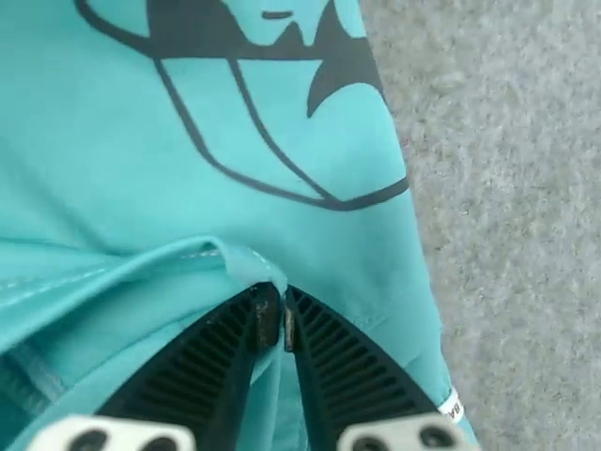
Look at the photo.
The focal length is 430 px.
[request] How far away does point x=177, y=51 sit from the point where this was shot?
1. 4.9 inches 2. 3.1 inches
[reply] 1
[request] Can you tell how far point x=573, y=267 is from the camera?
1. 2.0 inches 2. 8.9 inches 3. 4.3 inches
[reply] 2
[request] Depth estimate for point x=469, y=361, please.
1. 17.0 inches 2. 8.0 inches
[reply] 2
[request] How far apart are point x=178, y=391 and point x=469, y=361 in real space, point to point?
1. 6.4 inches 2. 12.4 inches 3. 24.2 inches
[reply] 1
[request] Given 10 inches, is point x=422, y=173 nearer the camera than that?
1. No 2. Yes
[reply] 2
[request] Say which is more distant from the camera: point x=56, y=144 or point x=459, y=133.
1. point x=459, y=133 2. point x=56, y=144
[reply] 1
